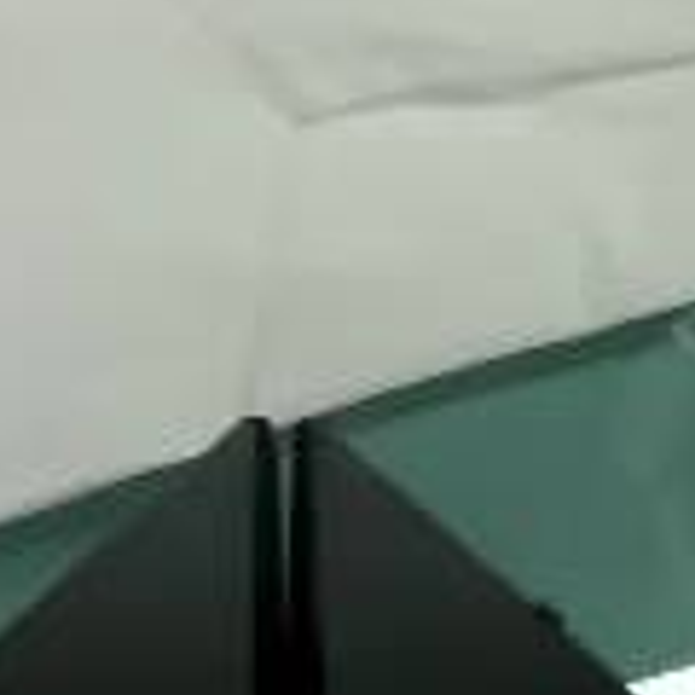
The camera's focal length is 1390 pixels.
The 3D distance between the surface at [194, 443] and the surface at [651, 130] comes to 16 centimetres.
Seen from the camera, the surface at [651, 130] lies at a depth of 39 centimetres.
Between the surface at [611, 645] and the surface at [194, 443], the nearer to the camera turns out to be the surface at [194, 443].
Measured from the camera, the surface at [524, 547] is 38 centimetres away.
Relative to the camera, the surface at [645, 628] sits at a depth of 41 centimetres.
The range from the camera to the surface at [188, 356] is 33 centimetres.
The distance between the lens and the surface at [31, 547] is 31 centimetres.
